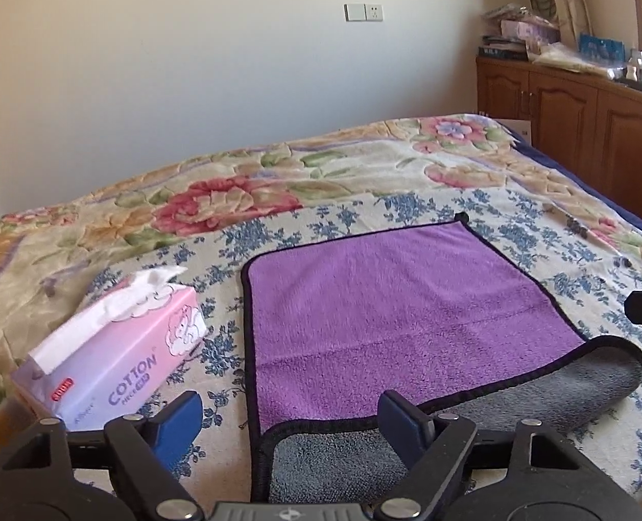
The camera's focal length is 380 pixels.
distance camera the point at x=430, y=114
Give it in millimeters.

Estimated at 1748 millimeters.

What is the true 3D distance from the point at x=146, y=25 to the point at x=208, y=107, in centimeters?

roughly 48.1 centimeters

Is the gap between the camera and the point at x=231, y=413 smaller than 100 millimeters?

No

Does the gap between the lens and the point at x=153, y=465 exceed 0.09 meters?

No

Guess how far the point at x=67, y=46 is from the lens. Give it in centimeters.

I'd say 115.5 centimeters.

